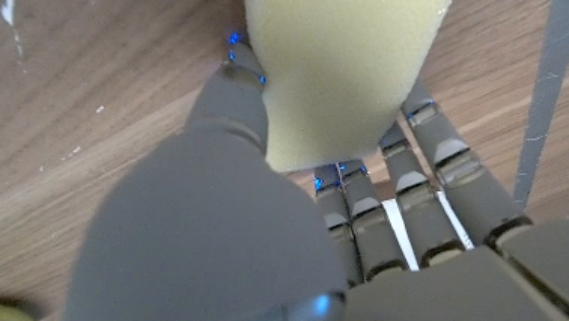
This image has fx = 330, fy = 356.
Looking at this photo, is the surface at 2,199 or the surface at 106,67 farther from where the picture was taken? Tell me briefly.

My answer is the surface at 2,199.

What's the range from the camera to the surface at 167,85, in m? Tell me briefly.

It's about 0.155 m away.

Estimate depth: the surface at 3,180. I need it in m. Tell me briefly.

Approximately 0.182 m.

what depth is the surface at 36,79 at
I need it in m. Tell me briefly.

The surface at 36,79 sits about 0.146 m away.

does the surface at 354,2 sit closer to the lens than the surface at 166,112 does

Yes.

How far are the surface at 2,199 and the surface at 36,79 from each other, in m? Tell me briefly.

It comes to 0.080 m.

